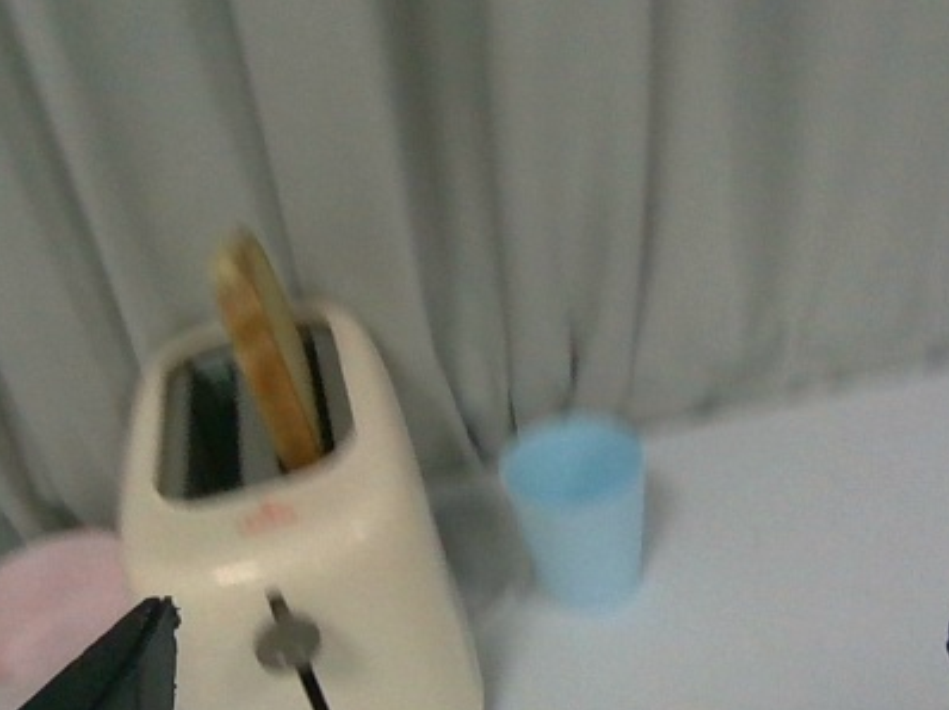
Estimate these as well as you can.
Q1. For a person standing where the camera is and facing the same way, which hand, right or left, is farther from the cream toaster?
A1. right

Q2. If the robot kept only the right half of the image, would the cream toaster still be visible?
A2. no

